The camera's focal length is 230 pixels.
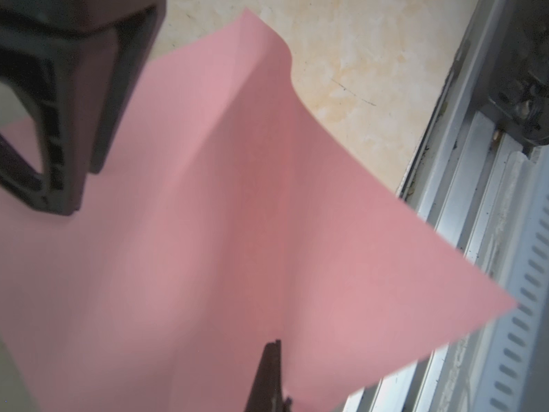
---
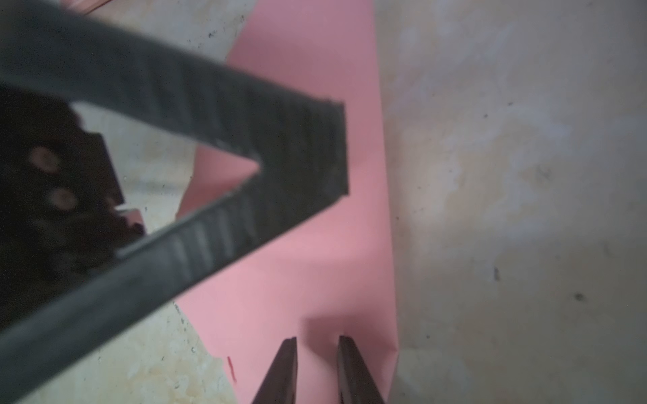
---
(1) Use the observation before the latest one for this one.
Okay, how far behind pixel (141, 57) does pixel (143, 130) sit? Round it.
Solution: around 0.04 m
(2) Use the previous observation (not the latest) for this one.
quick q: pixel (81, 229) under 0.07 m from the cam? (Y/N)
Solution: N
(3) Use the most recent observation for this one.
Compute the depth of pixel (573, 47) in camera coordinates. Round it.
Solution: around 0.07 m
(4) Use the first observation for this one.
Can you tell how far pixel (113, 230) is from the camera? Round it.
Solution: around 0.11 m
